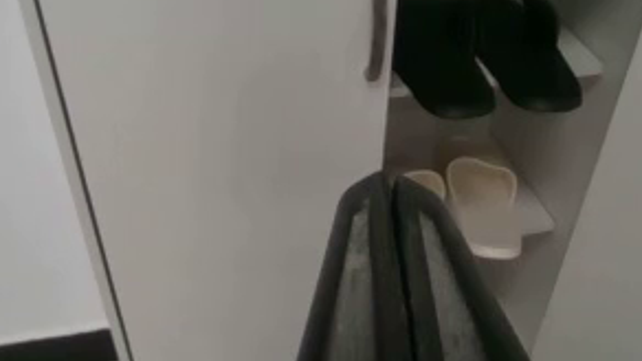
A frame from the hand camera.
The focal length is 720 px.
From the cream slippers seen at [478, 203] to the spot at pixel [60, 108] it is 0.424 m.
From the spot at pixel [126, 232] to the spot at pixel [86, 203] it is 0.039 m.
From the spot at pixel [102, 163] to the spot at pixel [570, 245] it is 0.417 m.
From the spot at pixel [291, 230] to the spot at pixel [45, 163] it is 0.325 m.
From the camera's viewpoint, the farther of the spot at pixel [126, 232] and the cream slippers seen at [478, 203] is the cream slippers seen at [478, 203].
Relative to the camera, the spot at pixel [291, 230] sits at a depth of 0.542 m.
